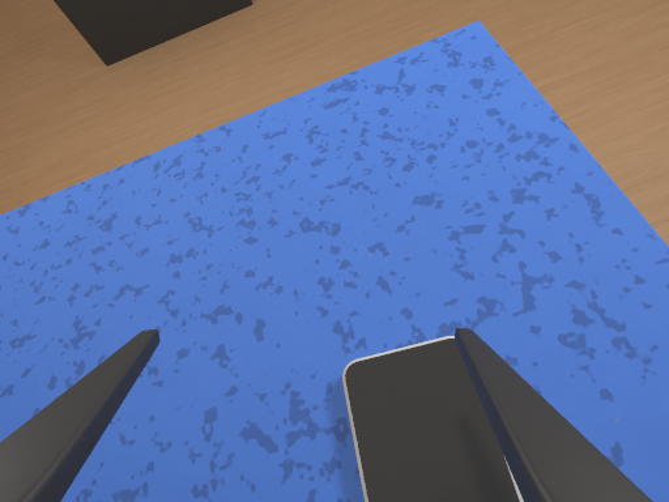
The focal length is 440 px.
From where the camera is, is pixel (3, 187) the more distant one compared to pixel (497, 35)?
Yes.
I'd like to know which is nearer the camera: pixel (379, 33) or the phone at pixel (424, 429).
phone at pixel (424, 429)
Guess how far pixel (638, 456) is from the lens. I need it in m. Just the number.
0.199
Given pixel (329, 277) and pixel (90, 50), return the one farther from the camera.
pixel (90, 50)
